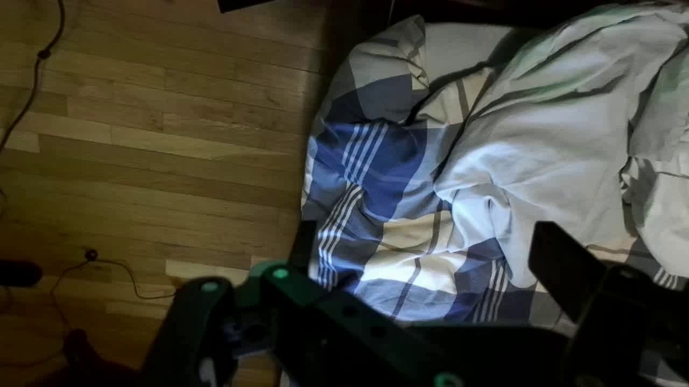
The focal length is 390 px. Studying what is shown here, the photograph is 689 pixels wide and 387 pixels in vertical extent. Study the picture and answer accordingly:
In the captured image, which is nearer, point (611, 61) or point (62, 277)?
point (611, 61)

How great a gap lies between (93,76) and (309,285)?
4.369 feet

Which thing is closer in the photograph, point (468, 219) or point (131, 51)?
point (468, 219)

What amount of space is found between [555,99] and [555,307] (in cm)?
37.0

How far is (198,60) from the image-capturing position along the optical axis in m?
1.143

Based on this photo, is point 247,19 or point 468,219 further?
point 247,19

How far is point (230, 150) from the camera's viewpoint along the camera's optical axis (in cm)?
124.0

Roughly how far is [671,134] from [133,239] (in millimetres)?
1426

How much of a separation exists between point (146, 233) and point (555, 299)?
1412 millimetres

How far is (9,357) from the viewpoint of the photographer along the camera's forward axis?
1496 mm

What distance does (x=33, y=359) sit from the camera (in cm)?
150.1

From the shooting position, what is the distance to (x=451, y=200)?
0.549 meters

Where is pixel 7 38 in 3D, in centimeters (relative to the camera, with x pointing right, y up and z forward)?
(-96.1, 44.2, 111.6)

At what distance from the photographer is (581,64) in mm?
442

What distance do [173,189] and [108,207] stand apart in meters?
0.227

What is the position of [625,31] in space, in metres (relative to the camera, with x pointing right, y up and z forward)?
(0.298, 0.175, 0.422)

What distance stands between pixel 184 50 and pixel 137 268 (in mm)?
763

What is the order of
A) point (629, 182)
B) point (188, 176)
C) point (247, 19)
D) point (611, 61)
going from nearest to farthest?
point (611, 61), point (629, 182), point (247, 19), point (188, 176)

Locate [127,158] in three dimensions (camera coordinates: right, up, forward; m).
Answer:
(-0.690, 0.114, 1.242)

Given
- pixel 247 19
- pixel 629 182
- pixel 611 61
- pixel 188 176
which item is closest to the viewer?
pixel 611 61

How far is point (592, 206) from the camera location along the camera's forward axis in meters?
0.497

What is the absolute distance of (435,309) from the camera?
628 mm

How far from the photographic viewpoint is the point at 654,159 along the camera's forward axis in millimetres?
441
